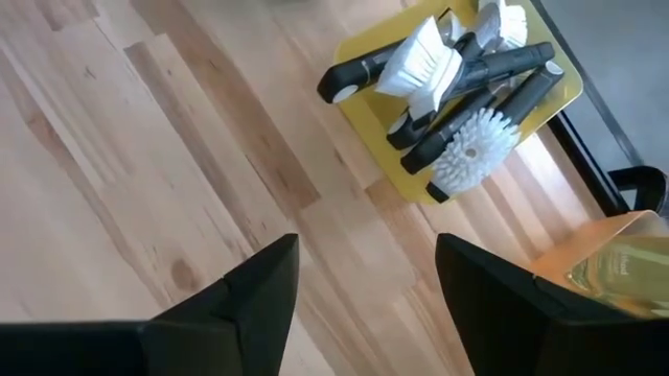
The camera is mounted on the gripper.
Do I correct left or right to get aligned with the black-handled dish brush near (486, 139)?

right

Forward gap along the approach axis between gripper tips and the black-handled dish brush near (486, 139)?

~17.5 centimetres

